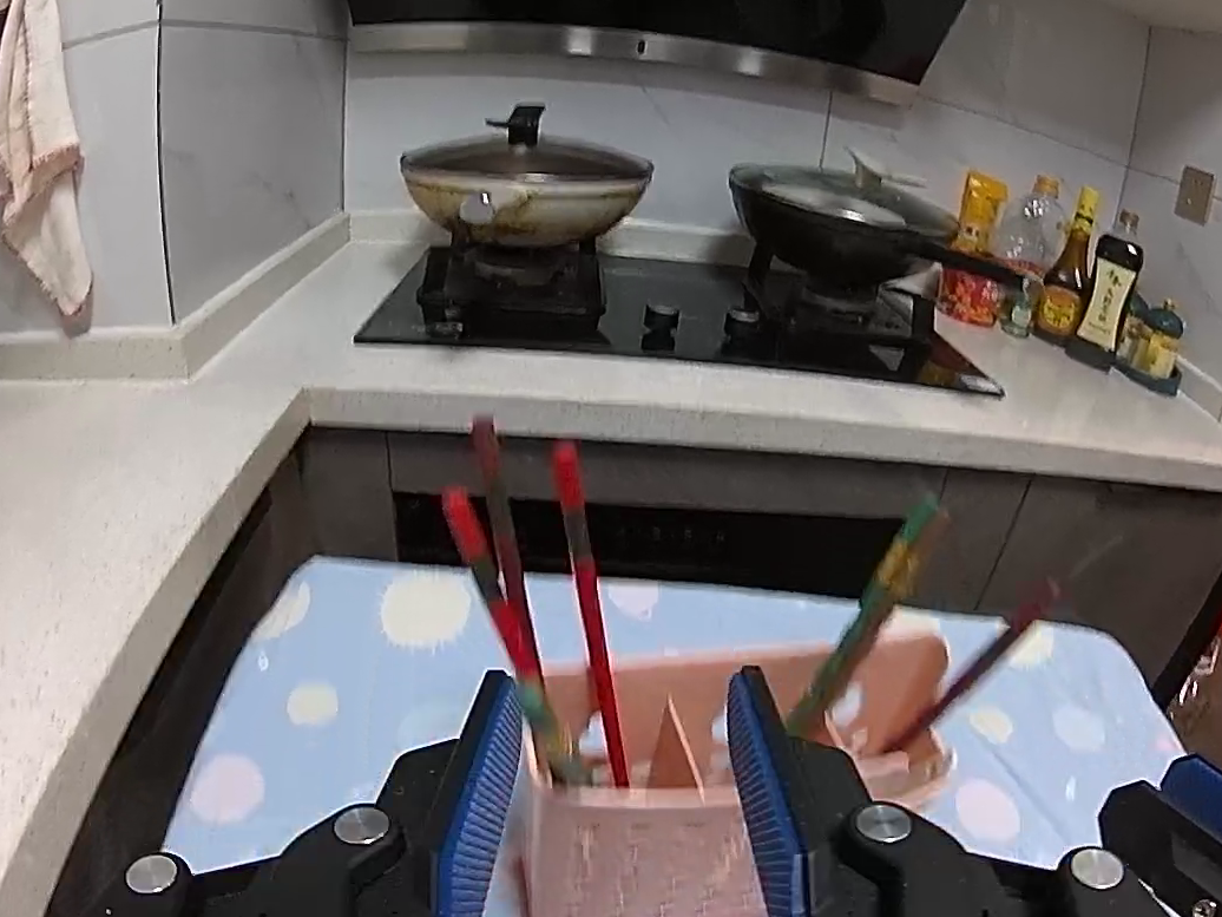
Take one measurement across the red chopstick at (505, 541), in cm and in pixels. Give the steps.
Physical size ≈ 8.2 cm
Endpoints: (480, 417), (528, 654)
Size in pixels = sqrt((528 - 480)^2 + (654 - 417)^2) = 242 px
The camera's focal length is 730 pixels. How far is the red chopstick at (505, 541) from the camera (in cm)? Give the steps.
Distance = focal length * physical size / size in pixels = 730 * 8.2 / 242 = 24.7 cm
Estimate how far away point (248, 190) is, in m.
0.719
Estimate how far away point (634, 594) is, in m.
0.486
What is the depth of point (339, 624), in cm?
45.2
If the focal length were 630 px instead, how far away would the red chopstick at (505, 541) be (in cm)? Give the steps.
Distance = focal length * physical size / size in pixels = 630 * 8.2 / 242 = 21.3 cm
